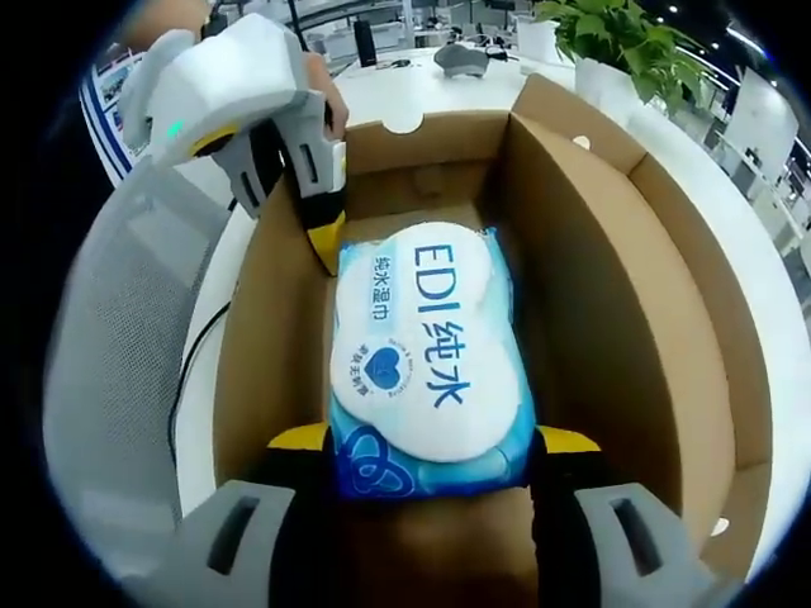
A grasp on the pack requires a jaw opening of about 75 millimeters.
